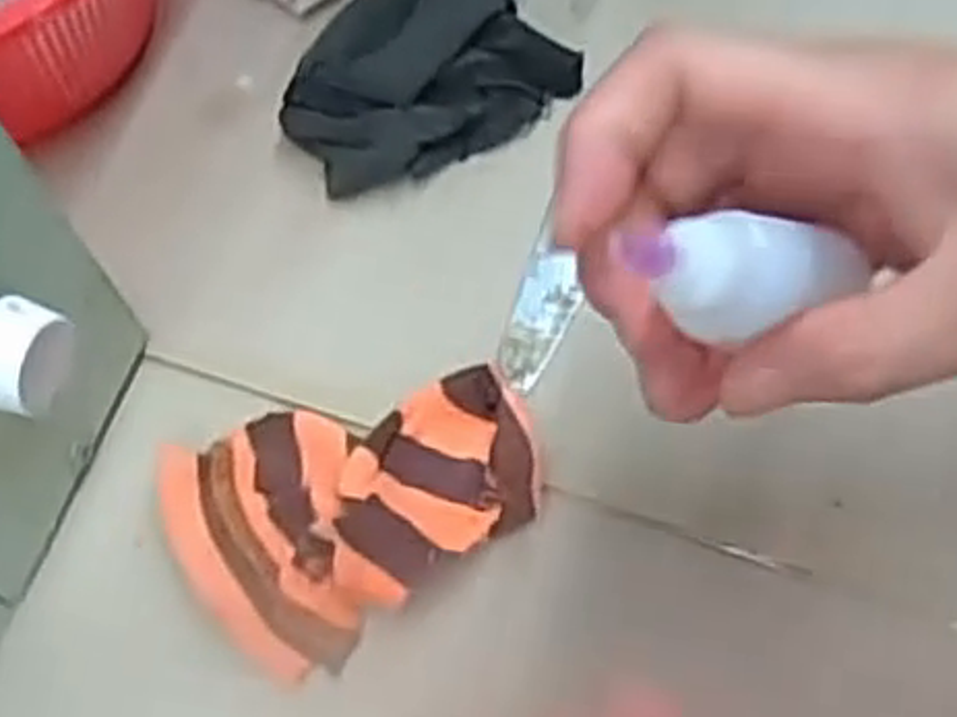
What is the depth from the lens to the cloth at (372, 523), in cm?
35.5
